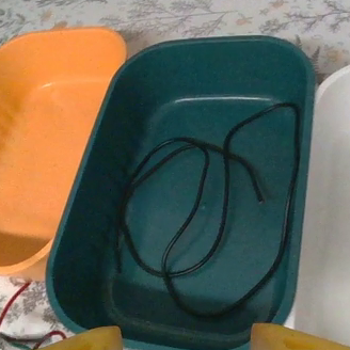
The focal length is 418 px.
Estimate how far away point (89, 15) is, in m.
0.516
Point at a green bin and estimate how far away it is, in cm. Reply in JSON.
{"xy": [84, 210], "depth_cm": 31.1}
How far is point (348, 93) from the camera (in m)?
0.308
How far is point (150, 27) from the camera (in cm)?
47.4
